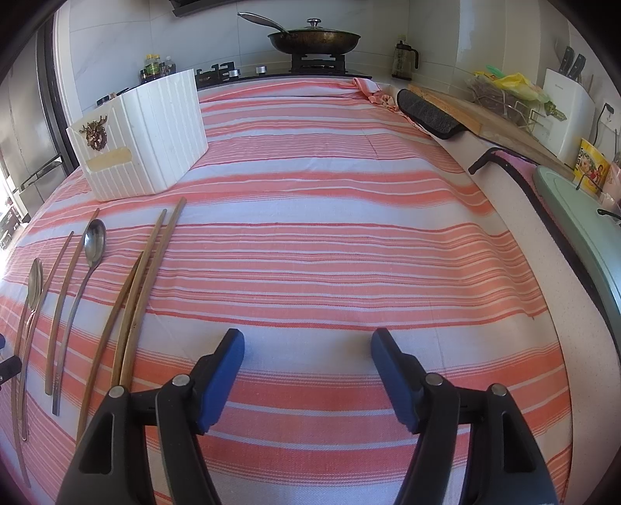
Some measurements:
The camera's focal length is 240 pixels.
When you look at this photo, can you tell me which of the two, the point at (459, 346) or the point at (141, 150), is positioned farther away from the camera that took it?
the point at (141, 150)
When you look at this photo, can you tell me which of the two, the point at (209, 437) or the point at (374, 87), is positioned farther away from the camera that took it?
the point at (374, 87)
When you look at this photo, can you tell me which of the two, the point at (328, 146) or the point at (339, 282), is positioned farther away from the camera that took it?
the point at (328, 146)
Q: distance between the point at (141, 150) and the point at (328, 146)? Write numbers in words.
twenty-one centimetres
